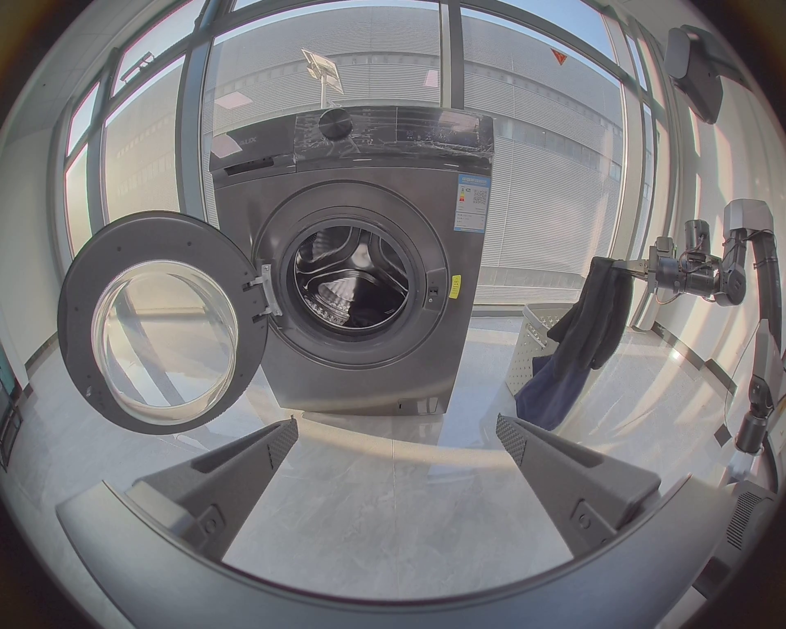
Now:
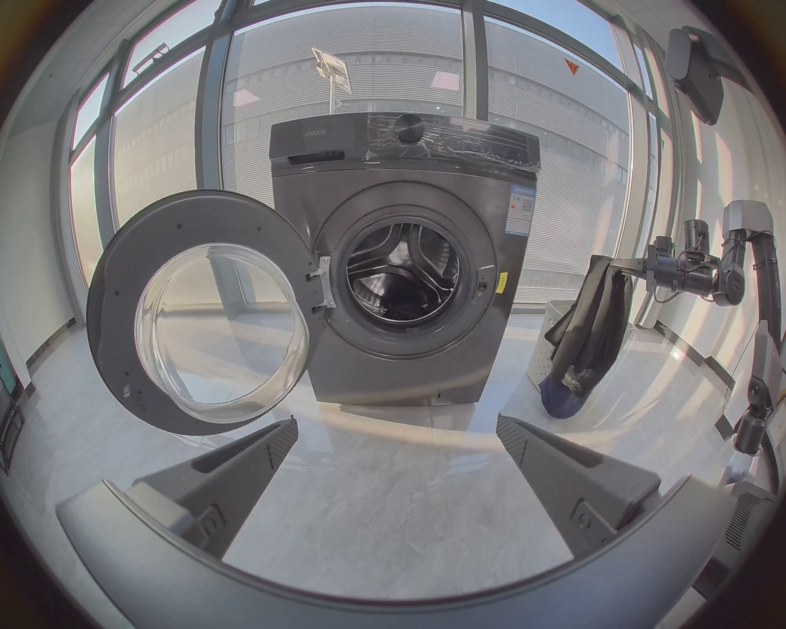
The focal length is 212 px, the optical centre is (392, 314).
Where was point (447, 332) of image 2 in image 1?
[399, 341]
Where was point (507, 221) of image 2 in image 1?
[455, 217]
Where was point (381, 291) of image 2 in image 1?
[351, 296]
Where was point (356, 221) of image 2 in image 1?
[292, 227]
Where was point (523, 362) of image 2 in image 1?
[503, 369]
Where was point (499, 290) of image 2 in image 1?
[452, 295]
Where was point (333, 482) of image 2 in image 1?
[287, 488]
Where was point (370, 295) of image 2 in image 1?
[338, 299]
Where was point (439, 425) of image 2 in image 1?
[401, 436]
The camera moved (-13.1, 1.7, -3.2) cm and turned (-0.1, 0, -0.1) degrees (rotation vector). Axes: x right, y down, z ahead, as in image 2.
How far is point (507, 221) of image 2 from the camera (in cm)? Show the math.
Match in image 1: (455, 217)
Lens distortion: too large to triangulate
Estimated depth ≈ 41.6 cm
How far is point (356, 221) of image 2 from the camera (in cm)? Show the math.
Match in image 1: (292, 227)
Lens distortion: too large to triangulate
Estimated depth ≈ 43.2 cm
